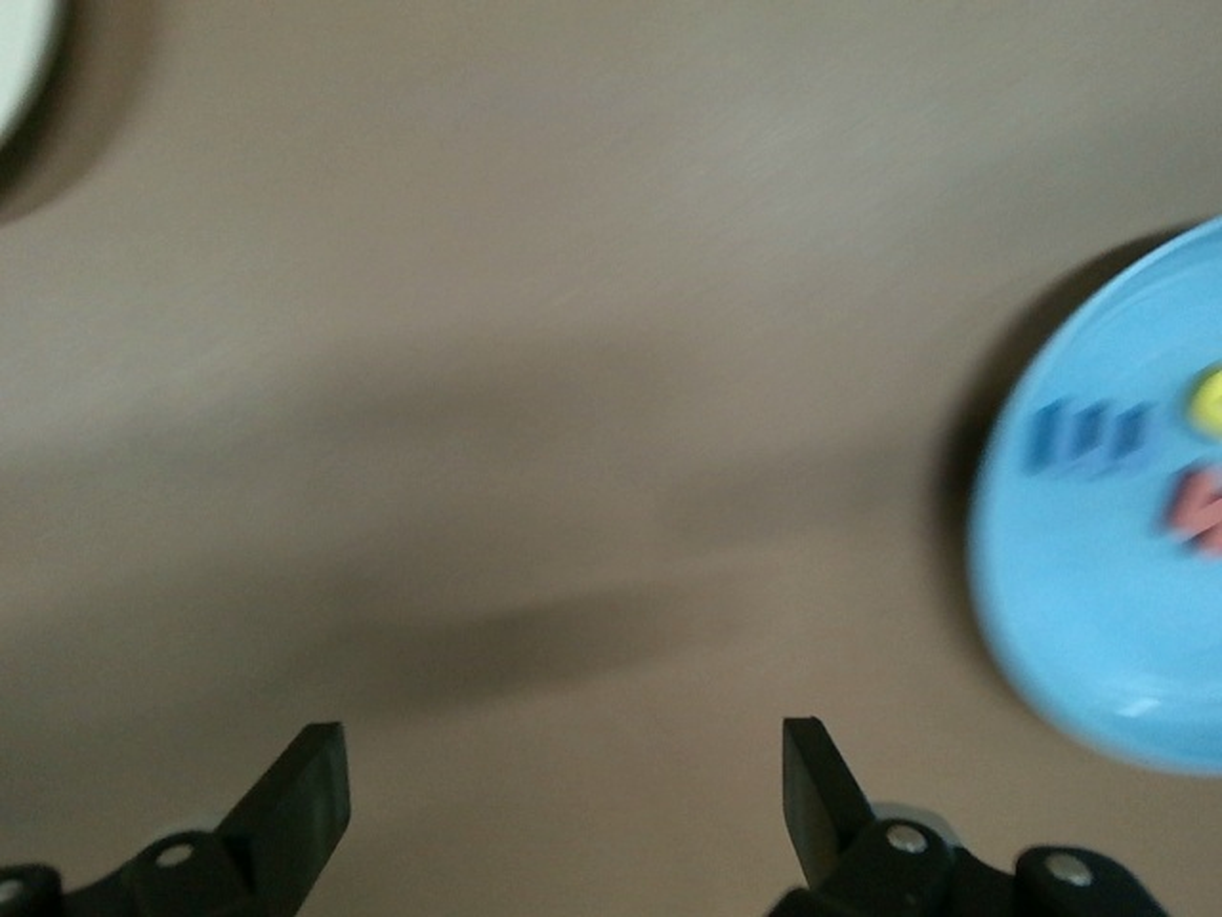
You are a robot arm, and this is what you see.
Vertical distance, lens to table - 25.6 cm
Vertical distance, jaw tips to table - 11.1 cm
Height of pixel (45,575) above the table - 0.0 cm
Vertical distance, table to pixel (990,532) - 1.8 cm
